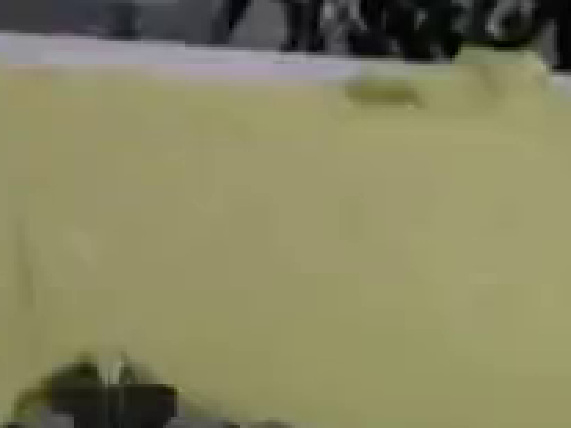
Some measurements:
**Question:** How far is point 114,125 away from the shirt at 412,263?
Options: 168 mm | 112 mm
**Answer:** 168 mm

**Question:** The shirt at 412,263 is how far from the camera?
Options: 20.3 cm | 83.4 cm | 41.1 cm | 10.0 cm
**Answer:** 41.1 cm

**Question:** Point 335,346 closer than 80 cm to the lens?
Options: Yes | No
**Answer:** Yes

